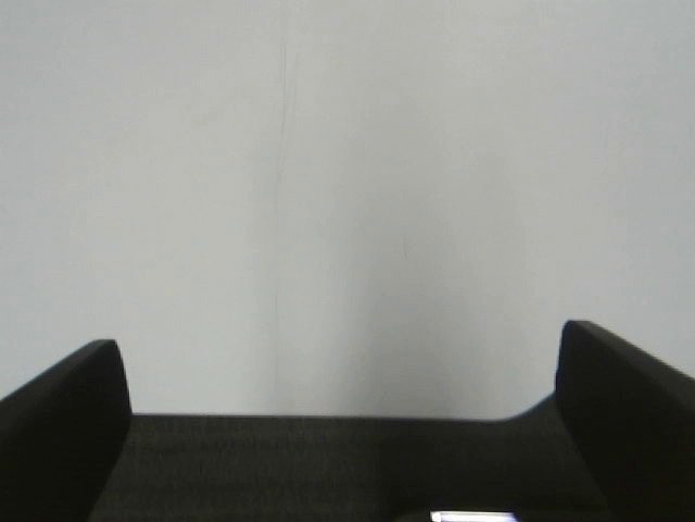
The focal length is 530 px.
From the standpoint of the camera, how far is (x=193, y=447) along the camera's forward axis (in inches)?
11.04

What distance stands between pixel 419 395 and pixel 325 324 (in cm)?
6.6

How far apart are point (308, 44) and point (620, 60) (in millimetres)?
202

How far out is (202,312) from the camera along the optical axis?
0.312m

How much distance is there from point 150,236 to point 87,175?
0.182 ft

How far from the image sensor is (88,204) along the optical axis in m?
0.325

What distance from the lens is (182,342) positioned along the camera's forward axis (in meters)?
0.308

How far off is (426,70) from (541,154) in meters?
0.091

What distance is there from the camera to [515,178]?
334 mm

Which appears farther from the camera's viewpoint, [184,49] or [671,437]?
[184,49]

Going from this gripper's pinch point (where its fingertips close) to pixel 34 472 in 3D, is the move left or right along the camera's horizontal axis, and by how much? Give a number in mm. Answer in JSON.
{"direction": "left", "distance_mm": 50}

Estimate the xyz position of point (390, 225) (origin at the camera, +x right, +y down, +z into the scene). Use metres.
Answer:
(0.027, -0.007, 0.326)

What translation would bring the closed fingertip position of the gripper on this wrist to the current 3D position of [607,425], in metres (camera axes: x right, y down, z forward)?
(0.050, 0.004, -0.018)

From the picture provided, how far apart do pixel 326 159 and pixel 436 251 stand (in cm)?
8.9

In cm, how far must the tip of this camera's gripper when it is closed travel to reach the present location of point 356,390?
19.0

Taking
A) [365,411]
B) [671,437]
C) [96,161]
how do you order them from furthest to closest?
[96,161]
[365,411]
[671,437]

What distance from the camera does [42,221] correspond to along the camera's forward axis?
1.057 ft

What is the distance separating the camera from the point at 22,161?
33.0 centimetres

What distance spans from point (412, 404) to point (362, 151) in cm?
15.4

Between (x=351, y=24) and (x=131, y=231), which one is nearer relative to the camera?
(x=131, y=231)

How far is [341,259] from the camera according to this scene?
1.054 feet

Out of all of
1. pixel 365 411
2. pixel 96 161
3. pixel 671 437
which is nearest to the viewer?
pixel 671 437

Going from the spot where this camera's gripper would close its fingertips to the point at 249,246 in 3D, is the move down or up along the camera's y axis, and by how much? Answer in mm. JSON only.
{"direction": "up", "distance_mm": 26}

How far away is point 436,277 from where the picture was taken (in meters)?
0.320

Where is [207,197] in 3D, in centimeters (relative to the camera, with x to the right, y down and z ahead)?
(-8.4, -2.4, 32.8)

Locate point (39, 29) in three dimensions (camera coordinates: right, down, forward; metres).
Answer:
(-0.197, -0.133, 0.348)
